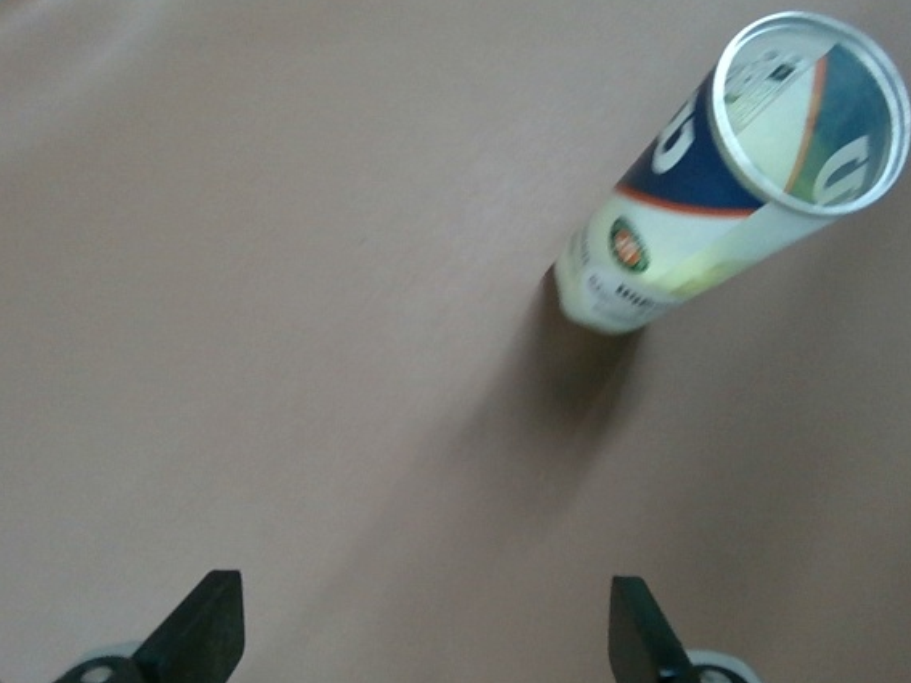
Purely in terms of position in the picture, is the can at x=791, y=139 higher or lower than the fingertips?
higher
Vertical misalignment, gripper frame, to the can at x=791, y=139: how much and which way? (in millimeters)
up by 156
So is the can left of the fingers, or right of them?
right
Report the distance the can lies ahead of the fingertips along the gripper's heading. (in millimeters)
122
